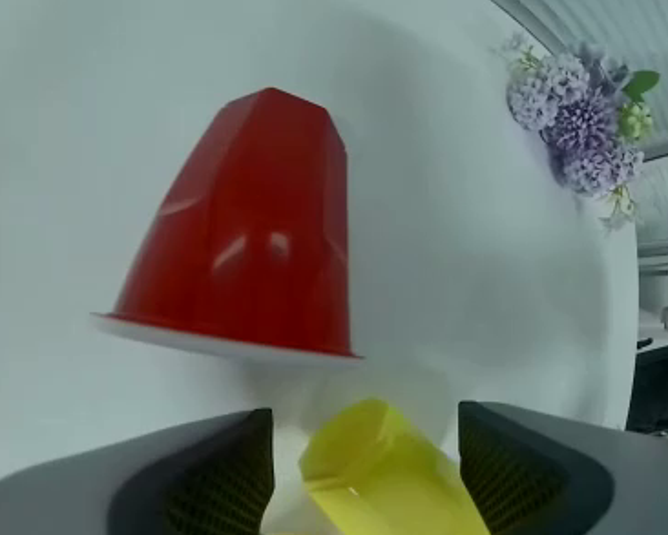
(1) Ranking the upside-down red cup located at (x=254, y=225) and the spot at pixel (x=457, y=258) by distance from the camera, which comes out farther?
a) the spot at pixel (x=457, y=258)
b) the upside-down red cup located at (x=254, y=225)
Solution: a
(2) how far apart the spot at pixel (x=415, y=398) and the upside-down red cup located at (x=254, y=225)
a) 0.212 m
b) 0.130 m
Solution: b
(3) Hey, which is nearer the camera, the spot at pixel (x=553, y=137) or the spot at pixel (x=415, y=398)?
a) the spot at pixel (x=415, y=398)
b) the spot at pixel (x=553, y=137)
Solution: a
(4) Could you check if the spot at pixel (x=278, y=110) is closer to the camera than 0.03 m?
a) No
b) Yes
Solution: a
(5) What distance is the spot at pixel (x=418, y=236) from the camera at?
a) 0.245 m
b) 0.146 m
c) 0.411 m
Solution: b
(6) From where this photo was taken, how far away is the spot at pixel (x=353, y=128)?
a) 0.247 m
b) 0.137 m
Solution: b
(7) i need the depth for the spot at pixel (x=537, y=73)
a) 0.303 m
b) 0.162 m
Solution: b
